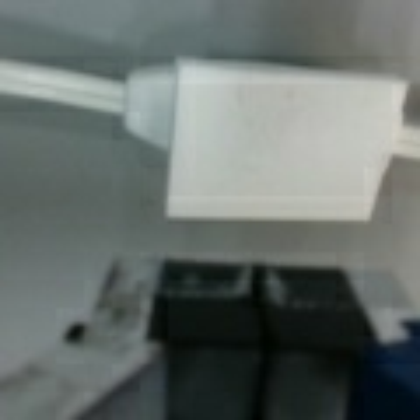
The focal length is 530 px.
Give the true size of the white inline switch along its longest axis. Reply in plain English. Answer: About 0.048 meters, I think.
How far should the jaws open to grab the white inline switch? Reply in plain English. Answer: roughly 0.031 meters
